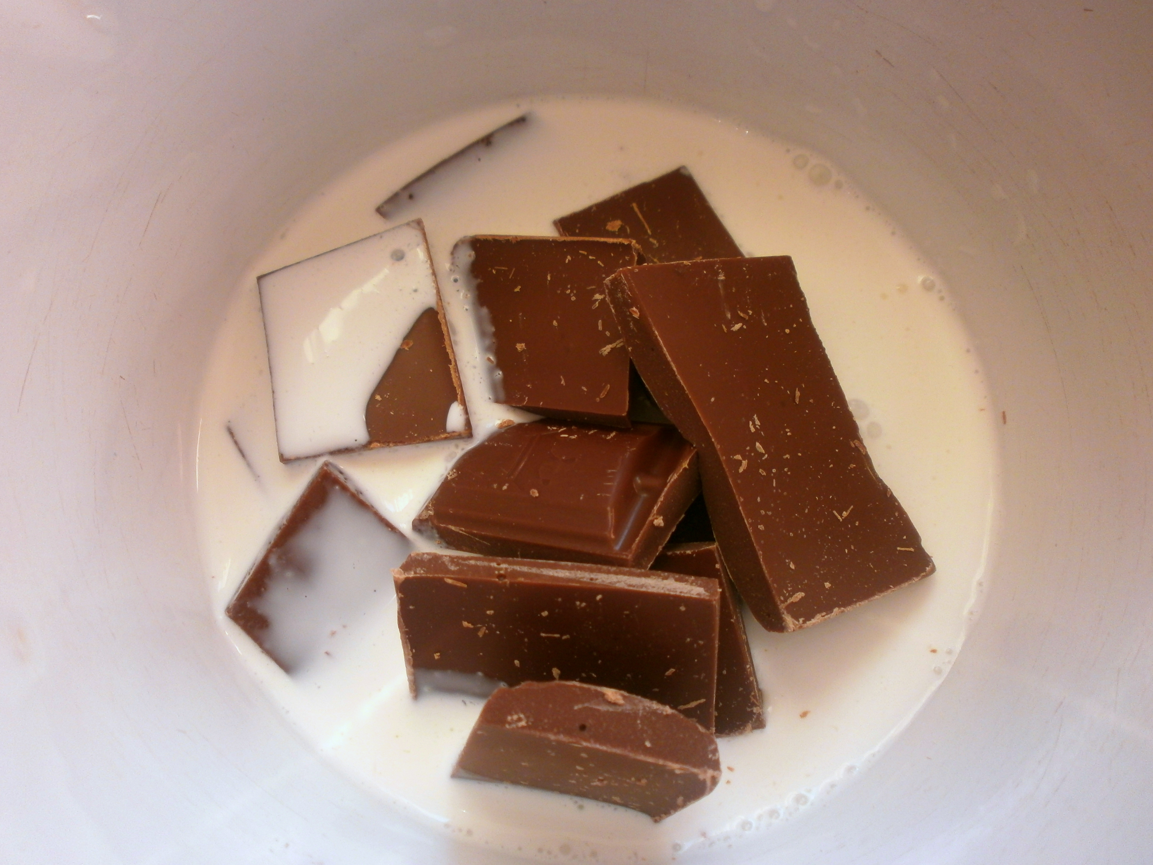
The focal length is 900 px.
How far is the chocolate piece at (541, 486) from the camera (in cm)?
16.6
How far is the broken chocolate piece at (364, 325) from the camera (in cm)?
18.1
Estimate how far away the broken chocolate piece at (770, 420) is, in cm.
16.1
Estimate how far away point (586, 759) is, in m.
0.14
